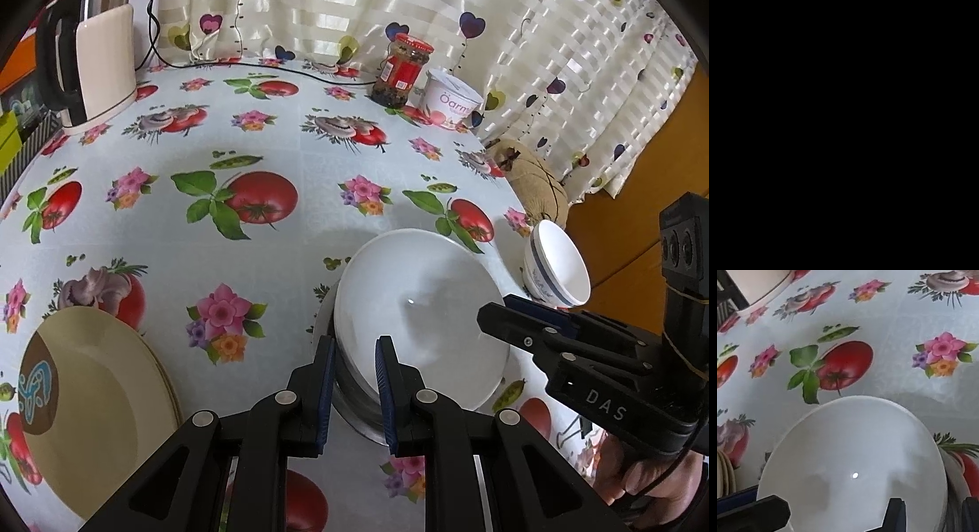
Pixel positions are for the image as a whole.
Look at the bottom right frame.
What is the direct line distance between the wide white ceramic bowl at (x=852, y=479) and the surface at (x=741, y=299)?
Approx. 46.8 centimeters

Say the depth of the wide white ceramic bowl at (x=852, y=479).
Approx. 17.4 centimeters

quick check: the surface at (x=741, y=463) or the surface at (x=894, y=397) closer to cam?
The surface at (x=894, y=397)

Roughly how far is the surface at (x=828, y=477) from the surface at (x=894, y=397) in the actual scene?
Approx. 9.9 centimeters

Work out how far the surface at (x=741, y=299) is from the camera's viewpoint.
Approx. 50.8 centimeters

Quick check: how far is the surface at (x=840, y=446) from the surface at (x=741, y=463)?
Approx. 17.0 centimeters

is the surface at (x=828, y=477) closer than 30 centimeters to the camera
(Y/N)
Y

